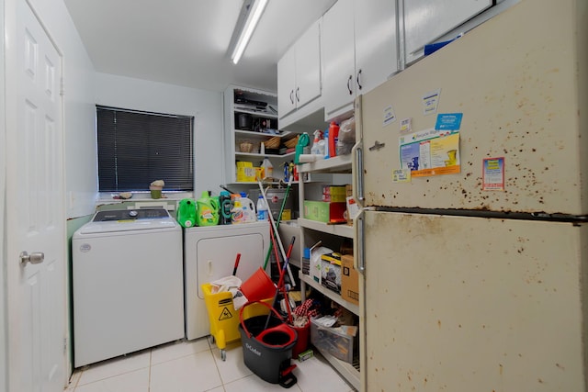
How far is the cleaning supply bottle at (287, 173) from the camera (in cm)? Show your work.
Opposite edges: (286, 161), (287, 182)
Actual size ~ 27.5 cm
Size in pixels = sqrt((287 - 286)**2 + (182 - 161)**2) = 21 px
Focal length ~ 250 px
Depth = focal length * actual size / size in pixels = 250 * 27.5 / 21 = 327.4 cm
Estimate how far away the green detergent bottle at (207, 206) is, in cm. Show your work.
Opposite edges: (207, 190), (207, 226)
Actual size ~ 30.4 cm
Size in pixels = 226 - 190 = 36 px
Depth = focal length * actual size / size in pixels = 250 * 30.4 / 36 = 211.1 cm
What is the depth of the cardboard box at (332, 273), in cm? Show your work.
Opposite edges: (334, 252), (333, 291)
Actual size ~ 25.8 cm
Size in pixels = sqrt((334 - 333)**2 + (291 - 252)**2) = 39 px
Depth = focal length * actual size / size in pixels = 250 * 25.8 / 39 = 165.4 cm
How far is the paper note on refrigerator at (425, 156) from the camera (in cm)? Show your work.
Opposite edges: (399, 153), (460, 153)
Actual size ~ 20.7 cm
Size in pixels = 460 - 399 = 61 px
Depth = focal length * actual size / size in pixels = 250 * 20.7 / 61 = 84.8 cm
